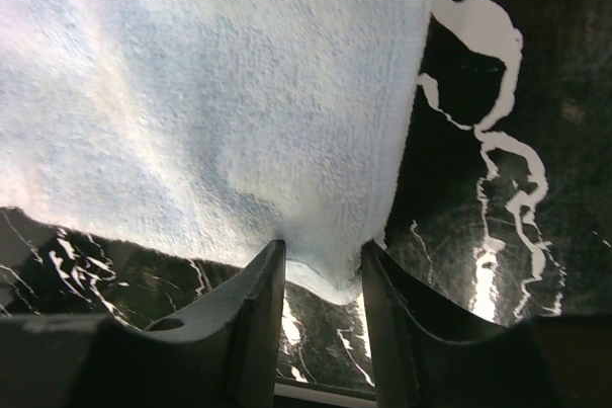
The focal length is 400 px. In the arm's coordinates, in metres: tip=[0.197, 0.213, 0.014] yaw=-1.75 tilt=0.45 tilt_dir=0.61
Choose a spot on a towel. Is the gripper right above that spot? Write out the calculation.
Towel: at (205, 104)
Spot straight below the gripper: (324, 248)
Error right in the image ≈ -0.041 m
Error up in the image ≈ 0.053 m
Image right, in the arm's axes = (cos(yaw), sin(yaw)) = (cos(-1.75), sin(-1.75)) = (-0.178, -0.984)
Image up, in the arm's axes = (-sin(yaw), cos(yaw)) = (0.984, -0.178)
Move = error right × image right + error up × image up = -0.041 × (-0.178, -0.984) + 0.053 × (0.984, -0.178) = (0.059, 0.031) m
New position = tip + move = (0.197, 0.213) + (0.059, 0.031) = (0.256, 0.244) m
Distance to move = √(0.059² + 0.031²) = 0.067 m
Lined up (within 0.02 m)? 0.067 ≥ 0.02, so no
